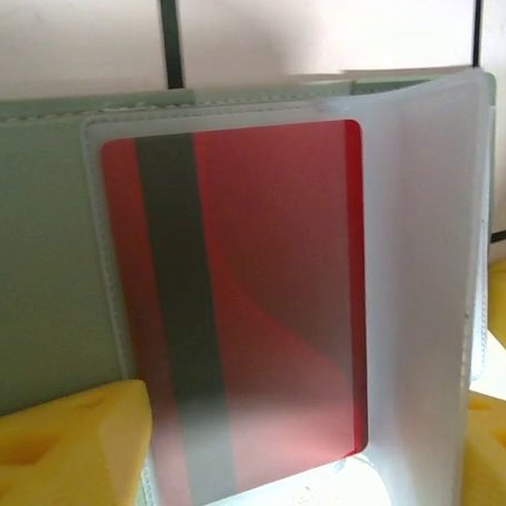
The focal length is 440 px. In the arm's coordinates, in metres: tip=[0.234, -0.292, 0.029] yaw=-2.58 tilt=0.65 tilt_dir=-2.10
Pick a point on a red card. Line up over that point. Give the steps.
Red card: pixel (253, 293)
Where the gripper would land: (260, 386)
Error right in the picture ≈ -0.002 m
Error up in the picture ≈ 0.023 m
Picture right, in the arm's axes = (cos(yaw), sin(yaw)) = (cos(-2.58), sin(-2.58)) = (-0.846, -0.533)
Picture up, in the arm's axes = (-sin(yaw), cos(yaw)) = (0.533, -0.846)
Move = error right × picture right + error up × picture up = -0.002 × (-0.846, -0.533) + 0.023 × (0.533, -0.846) = (0.014, -0.018) m
New position = tip + move = (0.234, -0.292) + (0.014, -0.018) = (0.248, -0.310) m
Distance to move = √(0.014² + (-0.018)²) = 0.023 m
Lined up to begin with (within 0.02 m)? 0.023 ≥ 0.02, so no
